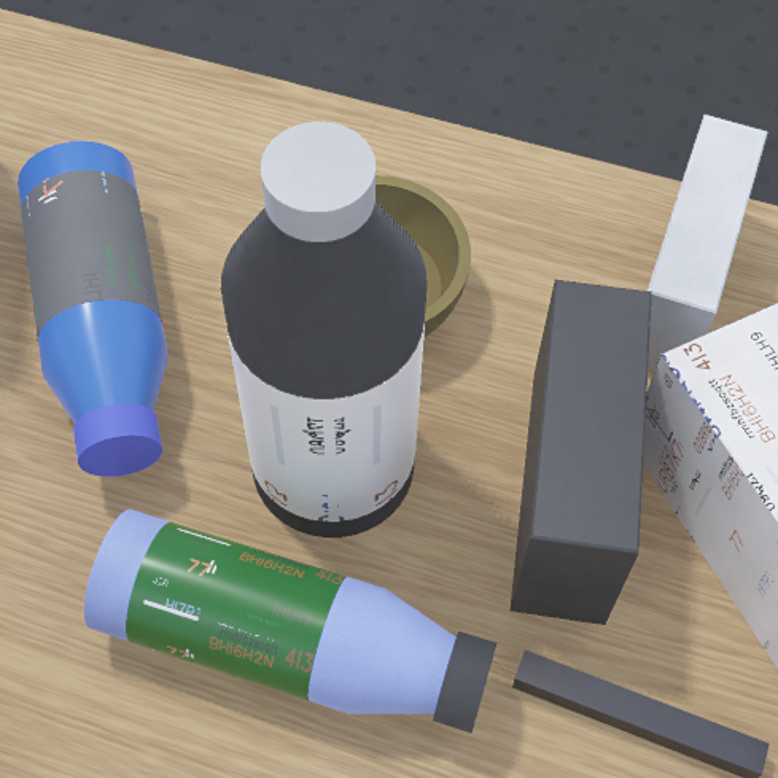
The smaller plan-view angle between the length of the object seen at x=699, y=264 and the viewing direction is 19 deg.
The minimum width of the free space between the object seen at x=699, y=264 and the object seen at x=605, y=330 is 1.1 cm.
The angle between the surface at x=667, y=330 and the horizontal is 90 deg.
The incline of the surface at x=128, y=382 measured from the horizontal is 37 deg.
